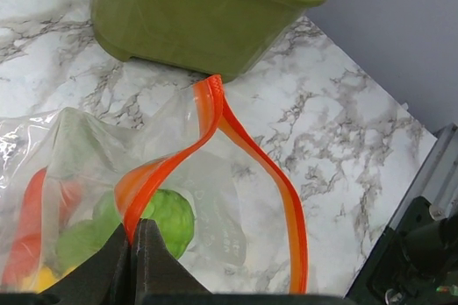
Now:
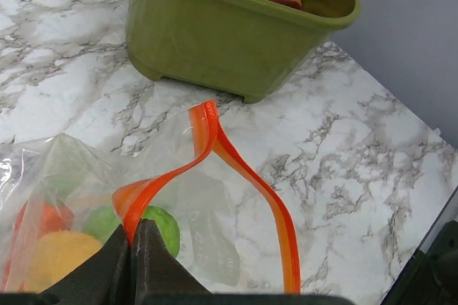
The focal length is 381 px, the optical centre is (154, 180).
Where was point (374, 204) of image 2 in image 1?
[346, 183]
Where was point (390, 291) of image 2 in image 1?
[361, 269]
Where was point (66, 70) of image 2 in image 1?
[27, 51]
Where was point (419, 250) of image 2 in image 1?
[389, 227]
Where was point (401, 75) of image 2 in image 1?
[372, 50]
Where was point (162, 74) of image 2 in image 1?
[131, 53]
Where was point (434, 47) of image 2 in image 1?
[404, 22]
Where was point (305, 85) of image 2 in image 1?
[278, 62]
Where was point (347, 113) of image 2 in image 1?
[319, 90]
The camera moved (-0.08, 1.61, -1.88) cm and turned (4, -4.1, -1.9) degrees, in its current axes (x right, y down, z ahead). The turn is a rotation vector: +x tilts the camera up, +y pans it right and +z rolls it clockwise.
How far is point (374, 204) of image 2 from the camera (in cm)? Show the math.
Same point in image 1: (346, 183)
Lens distortion: small
With the camera's turn undone = (346, 183) rotated by (-4, 4.1, 1.9) degrees = (382, 217)
Shift in y = 217 - 204 = 13 px
Pixels from centre = 217 - 180 = 37 px
Depth = (focal length * move down - pixels from centre * move ahead) / shift = (381 * 1.61 - 37 * (-1.88)) / 13 = (613.41 - (-69.56)) / 13 = 682.97 / 13 = 52.5 cm
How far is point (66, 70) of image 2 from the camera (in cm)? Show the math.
Same point in image 1: (27, 51)
Lens distortion: small
With the camera's turn undone = (27, 51) rotated by (-4, 4.1, 1.9) degrees = (63, 79)
Shift in y = 79 - 70 = 9 px, too small to triangulate
Depth ≈ 49.8 cm
